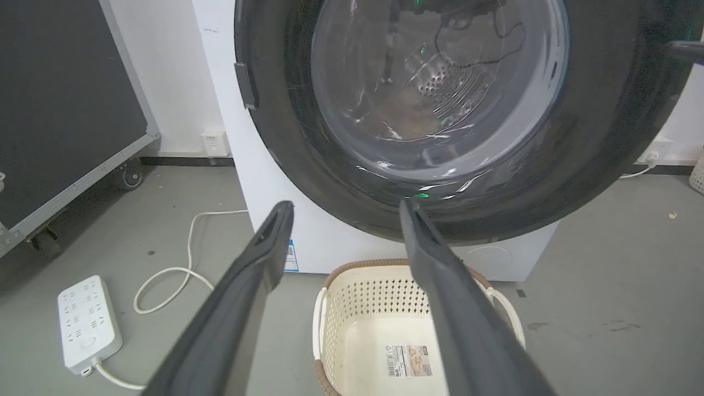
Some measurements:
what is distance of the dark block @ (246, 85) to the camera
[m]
0.36 m

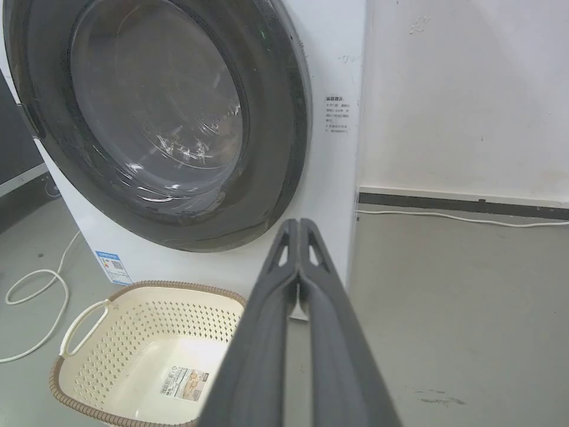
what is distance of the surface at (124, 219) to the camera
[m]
0.55 m

